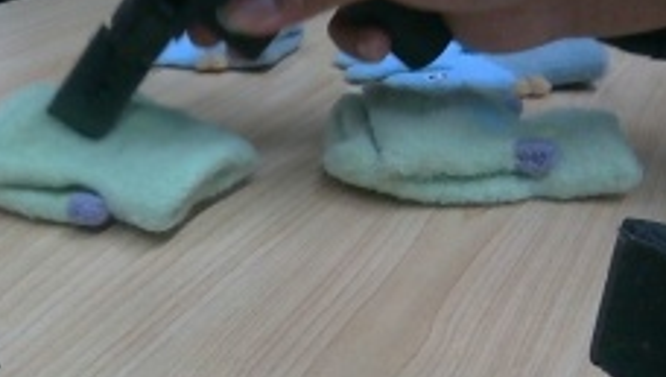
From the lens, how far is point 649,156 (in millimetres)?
289

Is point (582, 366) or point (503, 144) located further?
point (503, 144)

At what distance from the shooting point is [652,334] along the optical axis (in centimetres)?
8.8

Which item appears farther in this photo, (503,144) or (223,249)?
(503,144)

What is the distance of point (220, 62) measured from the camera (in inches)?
14.79

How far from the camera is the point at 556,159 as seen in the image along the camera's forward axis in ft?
0.833

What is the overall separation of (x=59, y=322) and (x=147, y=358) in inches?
1.36

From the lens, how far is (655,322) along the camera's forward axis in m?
0.088

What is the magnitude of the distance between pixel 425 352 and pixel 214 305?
0.065 metres

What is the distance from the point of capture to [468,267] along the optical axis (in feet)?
0.720

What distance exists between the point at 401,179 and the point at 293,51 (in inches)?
7.43

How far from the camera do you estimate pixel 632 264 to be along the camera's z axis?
0.091m

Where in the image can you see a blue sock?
(468, 71)

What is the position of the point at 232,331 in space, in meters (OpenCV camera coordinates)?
(-0.031, 0.043, 0.188)

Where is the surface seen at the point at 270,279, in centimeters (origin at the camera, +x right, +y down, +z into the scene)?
(-2.1, 3.0, 21.1)

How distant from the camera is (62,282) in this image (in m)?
0.205

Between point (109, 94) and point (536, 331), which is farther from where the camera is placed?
point (109, 94)

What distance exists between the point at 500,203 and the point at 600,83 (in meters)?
0.141
